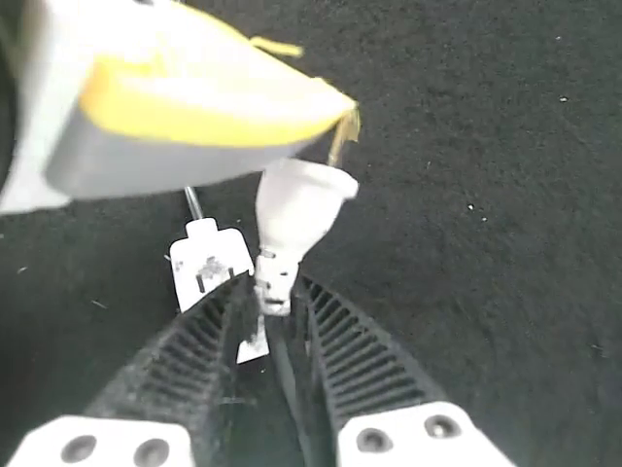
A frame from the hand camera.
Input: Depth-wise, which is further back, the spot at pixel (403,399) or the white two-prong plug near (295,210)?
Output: That would be the white two-prong plug near (295,210).
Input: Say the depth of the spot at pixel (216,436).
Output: Estimated at 8.5 cm.
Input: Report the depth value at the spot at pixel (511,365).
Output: Its depth is about 19.9 cm.
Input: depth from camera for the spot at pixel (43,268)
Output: Somewhere near 16.9 cm.
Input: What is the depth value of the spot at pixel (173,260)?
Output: The depth is 16.3 cm.
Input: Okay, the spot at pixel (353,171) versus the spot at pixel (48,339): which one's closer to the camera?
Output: The nearer one is the spot at pixel (48,339).
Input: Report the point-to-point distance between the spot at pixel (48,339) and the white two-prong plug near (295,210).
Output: Roughly 11.5 cm.
